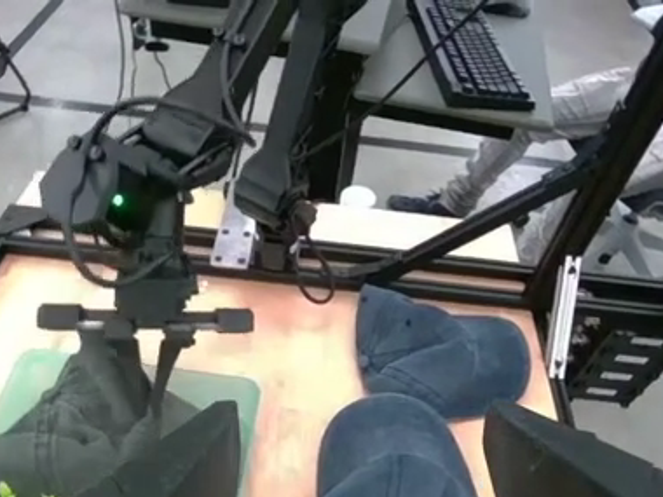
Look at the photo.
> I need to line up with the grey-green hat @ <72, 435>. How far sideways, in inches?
7.9 in left.
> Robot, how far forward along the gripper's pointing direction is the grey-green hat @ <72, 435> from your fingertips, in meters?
~0.305 m.
